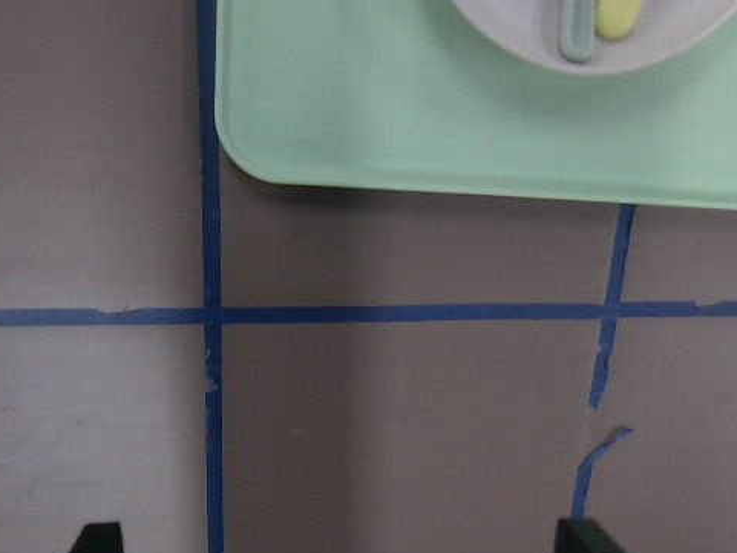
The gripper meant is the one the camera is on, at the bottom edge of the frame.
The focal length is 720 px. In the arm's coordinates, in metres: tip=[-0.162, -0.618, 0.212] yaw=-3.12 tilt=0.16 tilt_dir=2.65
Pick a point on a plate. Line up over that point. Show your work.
Plate: at (523, 26)
Where the gripper would land: (252, 309)
Error right in the picture ~ 0.141 m
Error up in the picture ~ 0.144 m
Picture right, in the arm's axes = (cos(yaw), sin(yaw)) = (cos(-3.12), sin(-3.12)) = (-1.000, -0.022)
Picture up, in the arm's axes = (-sin(yaw), cos(yaw)) = (0.022, -1.000)
Move = error right * picture right + error up * picture up = 0.141 * (-1.000, -0.022) + 0.144 * (0.022, -1.000) = (-0.138, -0.147) m
Target = tip + move = (-0.162, -0.618) + (-0.138, -0.147) = (-0.300, -0.765) m
Length of the move = sqrt((-0.138)**2 + (-0.147)**2) = 0.202 m
Already lined up (within 0.02 m)? 0.202 >= 0.02, so no
